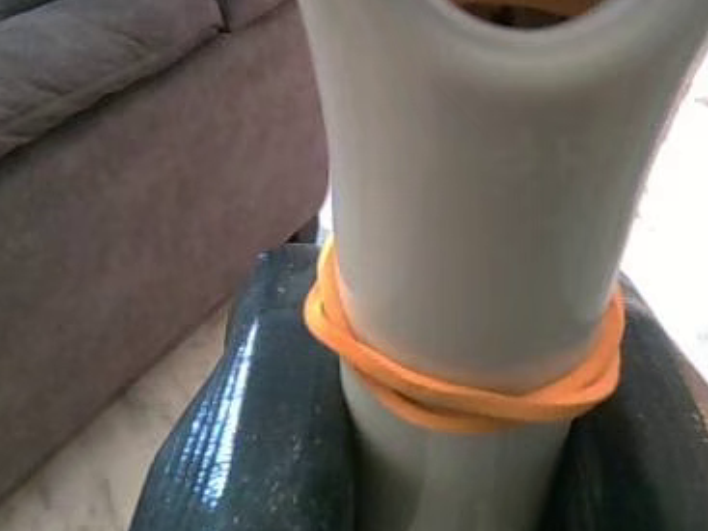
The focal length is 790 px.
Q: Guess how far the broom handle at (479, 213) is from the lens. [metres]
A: approximately 0.062 metres
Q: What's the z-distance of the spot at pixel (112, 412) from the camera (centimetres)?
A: approximately 110.0 centimetres
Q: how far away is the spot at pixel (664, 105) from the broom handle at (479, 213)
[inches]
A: approximately 0.7 inches
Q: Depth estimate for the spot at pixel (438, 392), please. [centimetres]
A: approximately 5.8 centimetres
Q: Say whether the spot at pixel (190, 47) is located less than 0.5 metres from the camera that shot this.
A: nope
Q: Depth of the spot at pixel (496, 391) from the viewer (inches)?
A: approximately 2.3 inches
